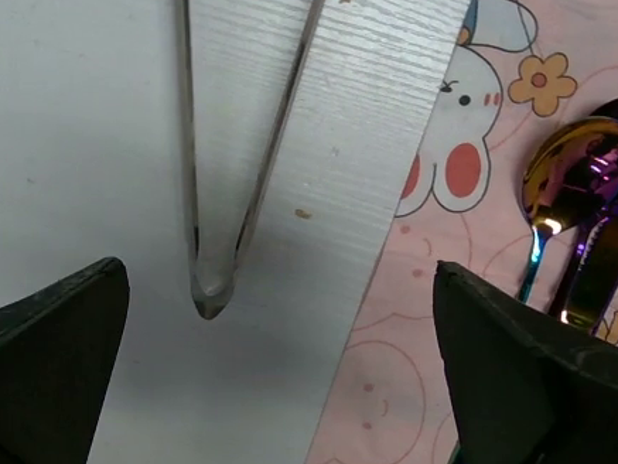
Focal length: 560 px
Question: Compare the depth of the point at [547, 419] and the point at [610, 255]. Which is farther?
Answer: point at [610, 255]

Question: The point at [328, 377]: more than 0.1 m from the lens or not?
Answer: yes

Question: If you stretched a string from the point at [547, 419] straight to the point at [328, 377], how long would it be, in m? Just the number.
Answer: 0.179

